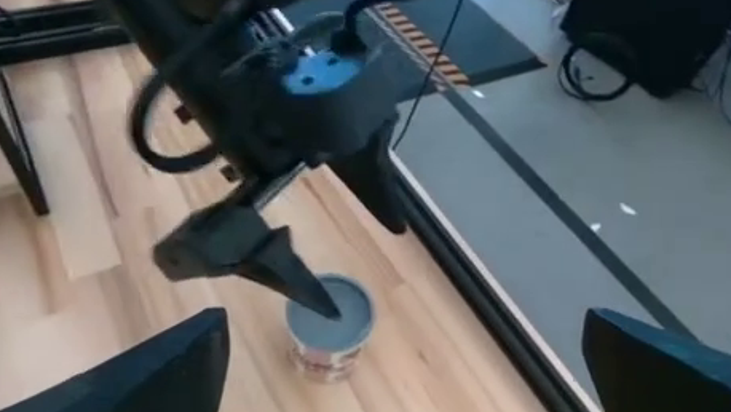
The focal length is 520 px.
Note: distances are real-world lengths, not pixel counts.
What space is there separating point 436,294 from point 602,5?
7.235 ft

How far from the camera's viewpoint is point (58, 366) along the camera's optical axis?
1.225 ft

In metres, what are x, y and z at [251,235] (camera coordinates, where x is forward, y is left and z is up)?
(0.264, 0.058, -0.015)

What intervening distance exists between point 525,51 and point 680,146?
749mm

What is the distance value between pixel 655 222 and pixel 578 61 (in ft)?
2.893

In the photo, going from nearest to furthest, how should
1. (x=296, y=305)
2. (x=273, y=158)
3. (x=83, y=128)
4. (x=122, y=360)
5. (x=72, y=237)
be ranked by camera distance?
(x=122, y=360) < (x=273, y=158) < (x=296, y=305) < (x=72, y=237) < (x=83, y=128)

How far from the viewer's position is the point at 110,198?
1.573 feet

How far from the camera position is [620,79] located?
2268 millimetres

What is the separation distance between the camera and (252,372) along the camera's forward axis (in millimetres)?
392

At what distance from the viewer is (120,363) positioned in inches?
3.03

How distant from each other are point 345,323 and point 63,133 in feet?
1.195

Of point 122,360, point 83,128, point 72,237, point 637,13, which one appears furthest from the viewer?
point 637,13

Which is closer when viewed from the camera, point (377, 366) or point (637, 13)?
point (377, 366)

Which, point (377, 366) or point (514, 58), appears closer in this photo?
point (377, 366)

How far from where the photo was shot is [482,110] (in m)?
2.013

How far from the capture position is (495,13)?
2520 millimetres

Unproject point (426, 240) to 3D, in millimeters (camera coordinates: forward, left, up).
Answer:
(489, -58, -33)

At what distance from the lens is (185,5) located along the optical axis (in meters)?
0.239

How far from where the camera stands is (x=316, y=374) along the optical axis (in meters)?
0.385

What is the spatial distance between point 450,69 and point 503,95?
0.241 m

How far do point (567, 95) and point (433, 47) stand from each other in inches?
23.27

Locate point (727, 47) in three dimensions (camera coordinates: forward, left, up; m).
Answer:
(2.395, -1.648, 0.721)
